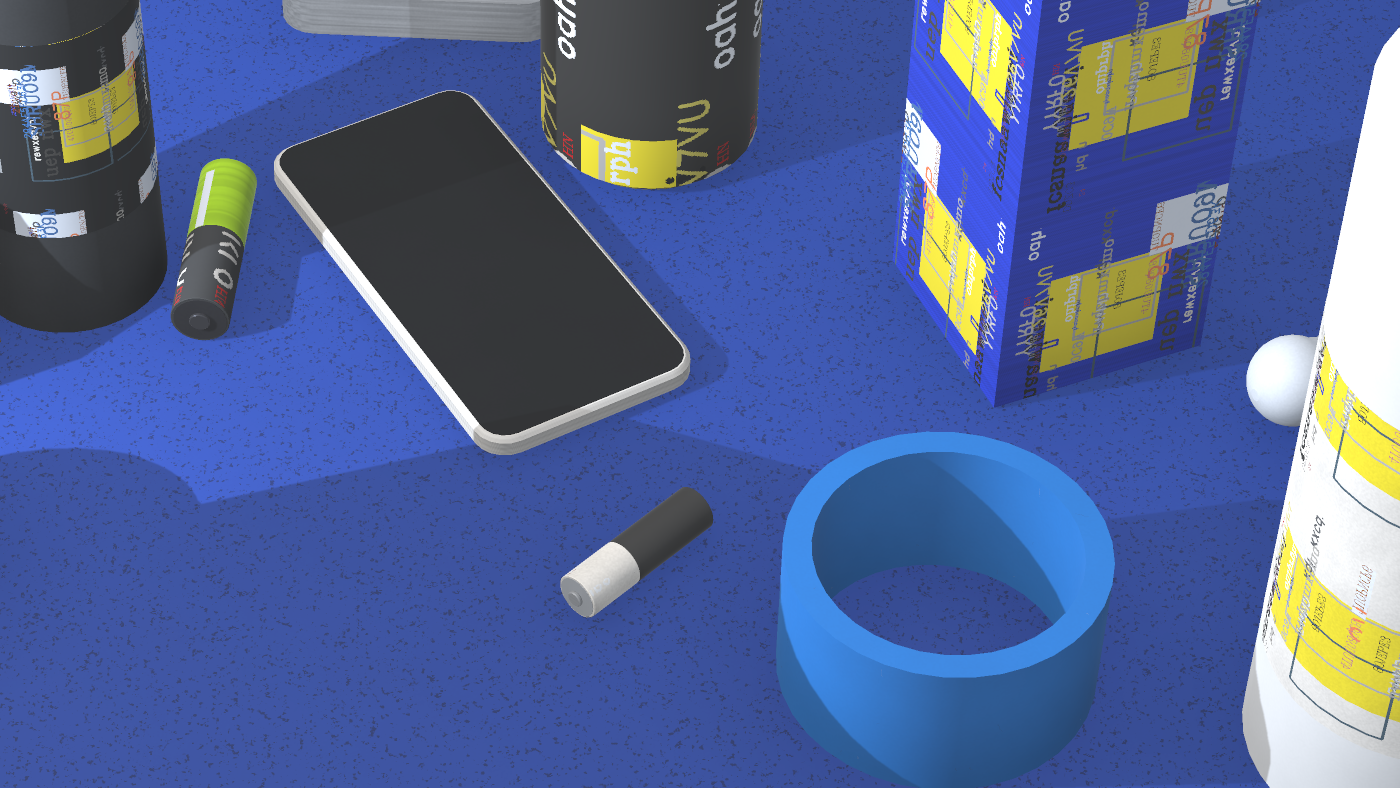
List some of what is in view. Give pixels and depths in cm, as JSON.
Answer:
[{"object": "phone", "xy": [481, 272], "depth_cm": 112.8}]

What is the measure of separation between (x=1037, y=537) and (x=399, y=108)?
28.2 centimetres

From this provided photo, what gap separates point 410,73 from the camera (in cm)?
120.8

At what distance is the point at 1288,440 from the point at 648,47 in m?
0.231

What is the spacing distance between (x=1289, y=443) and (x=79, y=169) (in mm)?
374

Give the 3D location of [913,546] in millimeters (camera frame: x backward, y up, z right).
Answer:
(-1051, -44, 62)

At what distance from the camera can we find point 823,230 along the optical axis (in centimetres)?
115.8

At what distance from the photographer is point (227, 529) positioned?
41.75 inches

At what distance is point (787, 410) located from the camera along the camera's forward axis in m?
1.101

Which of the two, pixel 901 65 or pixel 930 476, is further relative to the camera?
pixel 901 65

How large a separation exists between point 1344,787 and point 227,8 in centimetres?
48.3

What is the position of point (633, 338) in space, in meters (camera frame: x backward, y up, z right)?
(-1.109, 0.017, -0.020)

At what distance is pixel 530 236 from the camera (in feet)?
3.742

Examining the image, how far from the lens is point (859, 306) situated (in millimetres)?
1134

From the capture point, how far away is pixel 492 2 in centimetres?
120.9

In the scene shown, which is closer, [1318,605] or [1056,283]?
[1318,605]

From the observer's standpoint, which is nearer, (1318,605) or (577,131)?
(1318,605)

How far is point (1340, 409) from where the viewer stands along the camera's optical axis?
0.901m
